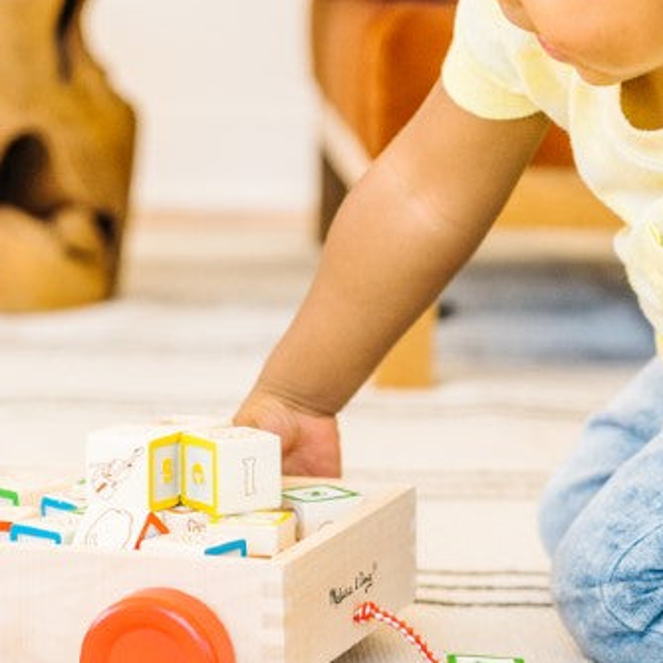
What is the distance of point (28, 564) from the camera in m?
0.93

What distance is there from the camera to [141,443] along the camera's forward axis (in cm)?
96

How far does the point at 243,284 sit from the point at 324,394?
1078 mm

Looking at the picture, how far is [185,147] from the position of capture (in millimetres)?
2939

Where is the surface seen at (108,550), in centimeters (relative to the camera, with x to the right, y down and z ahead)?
(-10, 9, 93)

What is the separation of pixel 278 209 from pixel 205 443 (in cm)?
200

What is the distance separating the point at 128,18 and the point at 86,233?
0.90m

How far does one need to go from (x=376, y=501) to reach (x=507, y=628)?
0.43ft

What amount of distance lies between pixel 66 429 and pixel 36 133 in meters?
0.57

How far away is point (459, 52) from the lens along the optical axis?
3.57 ft

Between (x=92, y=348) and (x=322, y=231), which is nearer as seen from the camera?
(x=92, y=348)

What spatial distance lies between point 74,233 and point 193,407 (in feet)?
1.59

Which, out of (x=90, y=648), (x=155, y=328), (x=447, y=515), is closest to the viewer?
(x=90, y=648)

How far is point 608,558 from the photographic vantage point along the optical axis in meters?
1.04

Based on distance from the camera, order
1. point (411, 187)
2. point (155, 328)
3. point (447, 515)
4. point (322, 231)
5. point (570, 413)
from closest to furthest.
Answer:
point (411, 187) < point (447, 515) < point (570, 413) < point (155, 328) < point (322, 231)

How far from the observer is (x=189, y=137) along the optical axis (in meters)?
2.94

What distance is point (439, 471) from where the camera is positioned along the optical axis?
144 cm

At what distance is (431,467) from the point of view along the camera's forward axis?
4.77 feet

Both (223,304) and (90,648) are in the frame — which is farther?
(223,304)

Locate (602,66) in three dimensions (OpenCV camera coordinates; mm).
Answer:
(115, -112, 916)

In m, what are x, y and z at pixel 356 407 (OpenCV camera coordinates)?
(0.02, 0.06, 1.63)

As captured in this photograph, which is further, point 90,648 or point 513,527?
point 513,527

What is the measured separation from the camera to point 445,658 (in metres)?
1.00
